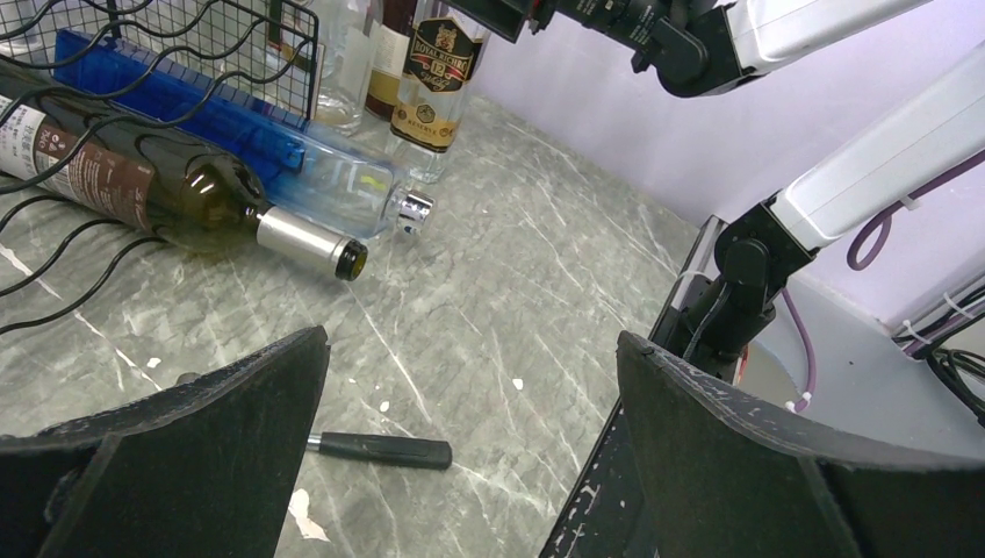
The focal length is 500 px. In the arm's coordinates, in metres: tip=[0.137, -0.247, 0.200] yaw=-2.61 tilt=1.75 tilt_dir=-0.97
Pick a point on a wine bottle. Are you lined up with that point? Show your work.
Wine bottle: pixel (145, 174)
Going straight down, the gripper lands: below the picture
Gap right in the picture: about -0.186 m
Gap up in the picture: about 0.175 m
Picture right, in the arm's axes = (cos(yaw), sin(yaw)) = (cos(-2.61), sin(-2.61)) = (-0.862, -0.507)
Picture up, in the arm's axes = (-sin(yaw), cos(yaw)) = (0.507, -0.862)
Move = gap right * picture right + gap up * picture up = -0.186 * (-0.862, -0.507) + 0.175 * (0.507, -0.862) = (0.249, -0.057) m
Target = tip + move = (0.137, -0.247) + (0.249, -0.057) = (0.386, -0.304) m
Length of the move = sqrt(0.249^2 + (-0.057)^2) = 0.255 m
Lined up (within 0.02 m)? 0.255 >= 0.02, so no
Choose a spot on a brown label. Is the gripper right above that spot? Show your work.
Brown label: pixel (443, 52)
Going straight down, the gripper lands: below the picture
Gap right in the picture: about -0.031 m
Gap up in the picture: about 0.371 m
Picture right, in the arm's axes = (cos(yaw), sin(yaw)) = (cos(-2.61), sin(-2.61)) = (-0.862, -0.507)
Picture up, in the arm's axes = (-sin(yaw), cos(yaw)) = (0.507, -0.862)
Move = gap right * picture right + gap up * picture up = -0.031 * (-0.862, -0.507) + 0.371 * (0.507, -0.862) = (0.215, -0.304) m
Target = tip + move = (0.137, -0.247) + (0.215, -0.304) = (0.352, -0.551) m
Length of the move = sqrt(0.215^2 + (-0.304)^2) = 0.372 m
Lined up (within 0.02 m)? 0.372 >= 0.02, so no
